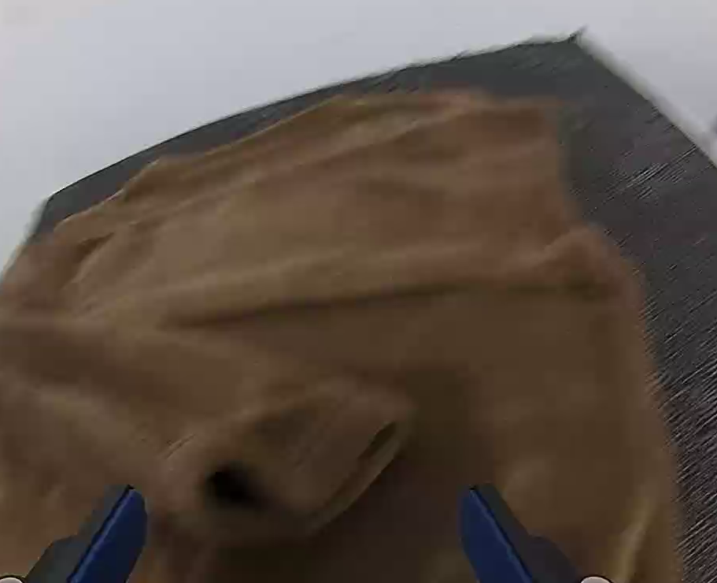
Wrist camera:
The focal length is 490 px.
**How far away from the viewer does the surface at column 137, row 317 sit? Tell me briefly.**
Looks like 26.8 centimeters.

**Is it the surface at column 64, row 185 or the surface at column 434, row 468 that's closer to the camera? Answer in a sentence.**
The surface at column 434, row 468 is the nearer one.

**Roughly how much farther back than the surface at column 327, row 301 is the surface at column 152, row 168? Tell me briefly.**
About 23.7 centimeters further away.

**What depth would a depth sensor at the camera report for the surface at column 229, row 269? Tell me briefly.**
Around 27.8 centimeters.

